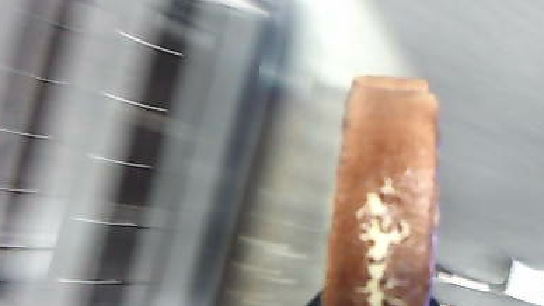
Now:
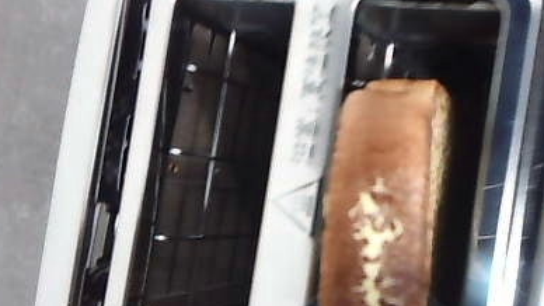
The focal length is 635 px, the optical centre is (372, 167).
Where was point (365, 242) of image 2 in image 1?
moved
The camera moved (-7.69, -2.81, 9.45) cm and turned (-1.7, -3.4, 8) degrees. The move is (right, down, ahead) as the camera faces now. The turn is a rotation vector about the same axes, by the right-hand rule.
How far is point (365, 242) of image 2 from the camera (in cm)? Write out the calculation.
Same point in image 1: it moved, so can't triangulate
Depth by eye ≈ 9.4 cm
